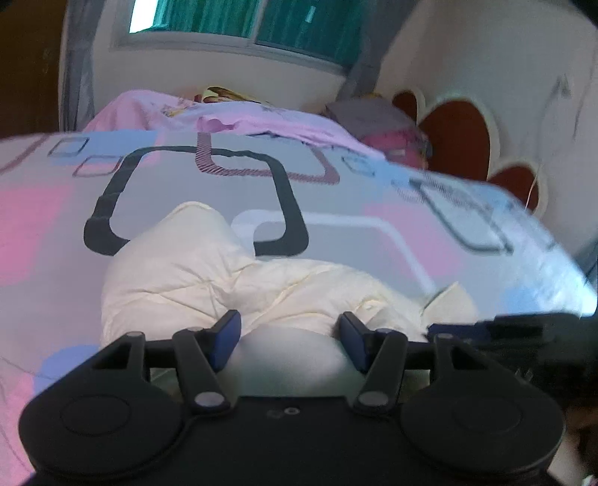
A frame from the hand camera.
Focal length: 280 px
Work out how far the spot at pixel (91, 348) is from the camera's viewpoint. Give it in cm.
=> 15.7 centimeters
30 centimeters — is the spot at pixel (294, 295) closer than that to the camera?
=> yes
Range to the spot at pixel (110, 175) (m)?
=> 0.316 meters
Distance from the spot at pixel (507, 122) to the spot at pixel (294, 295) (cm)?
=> 178.4 centimeters
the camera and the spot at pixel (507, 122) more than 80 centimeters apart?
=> yes
